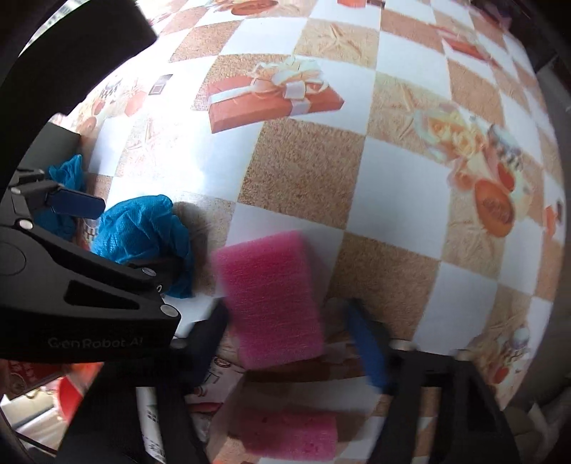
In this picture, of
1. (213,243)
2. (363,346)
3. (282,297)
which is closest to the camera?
(363,346)

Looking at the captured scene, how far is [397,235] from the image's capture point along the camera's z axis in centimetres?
11.8

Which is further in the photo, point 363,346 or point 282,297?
point 282,297

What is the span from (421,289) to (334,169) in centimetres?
9.0

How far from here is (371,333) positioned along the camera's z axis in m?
0.083

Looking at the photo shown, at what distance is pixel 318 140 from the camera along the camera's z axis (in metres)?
0.123

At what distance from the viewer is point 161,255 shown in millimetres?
114

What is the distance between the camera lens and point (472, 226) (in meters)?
0.110

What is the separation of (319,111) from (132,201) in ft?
0.429

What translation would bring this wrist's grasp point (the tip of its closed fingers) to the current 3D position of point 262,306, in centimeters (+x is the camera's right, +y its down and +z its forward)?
(-1.4, -0.5, -2.1)

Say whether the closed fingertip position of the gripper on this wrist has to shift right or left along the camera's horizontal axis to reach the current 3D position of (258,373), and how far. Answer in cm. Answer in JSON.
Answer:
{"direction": "left", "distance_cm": 2.1}

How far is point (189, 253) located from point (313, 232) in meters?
0.076

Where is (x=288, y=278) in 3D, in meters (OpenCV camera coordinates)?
(0.001, 0.017, 0.109)

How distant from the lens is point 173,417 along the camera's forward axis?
1.77 inches

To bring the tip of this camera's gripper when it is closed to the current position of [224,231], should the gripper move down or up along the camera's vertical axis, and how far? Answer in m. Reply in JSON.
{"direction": "up", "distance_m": 0.044}

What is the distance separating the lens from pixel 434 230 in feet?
0.375

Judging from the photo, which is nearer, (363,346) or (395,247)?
(363,346)

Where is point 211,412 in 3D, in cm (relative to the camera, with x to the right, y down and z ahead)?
(-3.7, 8.1, 7.9)

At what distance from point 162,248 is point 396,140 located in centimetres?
15.8

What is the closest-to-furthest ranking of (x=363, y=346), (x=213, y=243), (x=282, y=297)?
(x=363, y=346), (x=282, y=297), (x=213, y=243)

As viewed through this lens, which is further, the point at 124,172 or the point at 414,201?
the point at 124,172

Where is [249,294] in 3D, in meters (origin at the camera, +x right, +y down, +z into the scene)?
(-0.019, 0.026, 0.109)

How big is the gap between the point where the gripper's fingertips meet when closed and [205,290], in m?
0.055

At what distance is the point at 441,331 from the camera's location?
0.113 meters

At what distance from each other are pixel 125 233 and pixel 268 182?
0.294 ft

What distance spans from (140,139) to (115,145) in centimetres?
3.9

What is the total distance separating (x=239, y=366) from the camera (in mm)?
131
